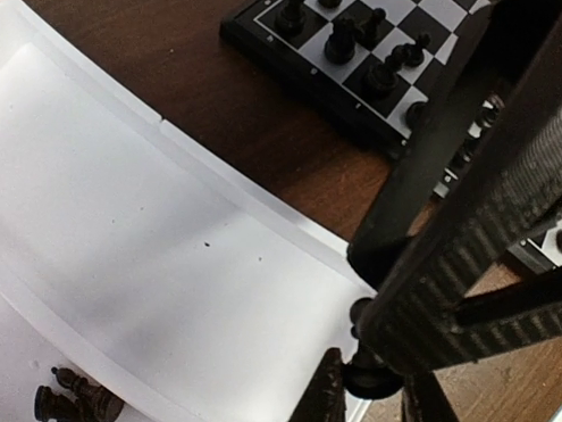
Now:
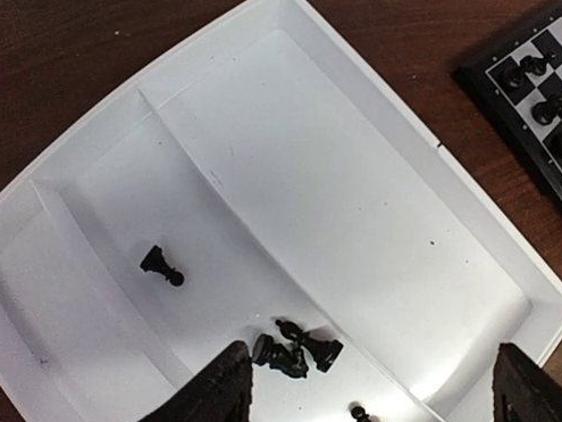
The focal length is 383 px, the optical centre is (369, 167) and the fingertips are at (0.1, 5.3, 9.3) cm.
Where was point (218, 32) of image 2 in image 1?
out of view
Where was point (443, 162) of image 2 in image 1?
[171, 140]
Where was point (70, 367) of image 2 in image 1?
out of view
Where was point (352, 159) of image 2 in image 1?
[99, 165]
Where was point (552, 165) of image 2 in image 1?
[363, 109]
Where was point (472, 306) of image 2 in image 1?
[286, 318]
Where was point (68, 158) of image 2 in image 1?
out of view
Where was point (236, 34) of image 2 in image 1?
out of view
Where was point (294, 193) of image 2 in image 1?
[45, 219]
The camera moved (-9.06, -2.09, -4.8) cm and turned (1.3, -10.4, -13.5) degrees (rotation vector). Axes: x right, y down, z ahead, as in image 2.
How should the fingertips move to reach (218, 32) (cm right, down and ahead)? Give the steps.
In image 1: out of view, so can't triangulate
Depth by eye: about 19.5 cm
Right of the camera: about -8.5 cm
Down from the camera: about -7.6 cm
Offset = (right, down, depth) - fingertips = (-8.5, -7.6, 19.5) - (0.1, 5.3, 9.3) = (-8.6, -12.9, 10.2) cm
Would closing now pinch that exact spot? no
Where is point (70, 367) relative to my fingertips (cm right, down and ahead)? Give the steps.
In image 1: out of view, so can't triangulate
Depth by eye: about 15.0 cm
Right of the camera: about -16.9 cm
Down from the camera: about 11.3 cm
Offset = (right, down, depth) - fingertips = (-16.9, 11.3, 15.0) - (0.1, 5.3, 9.3) = (-17.0, 6.0, 5.7) cm
Would closing now pinch that exact spot? no
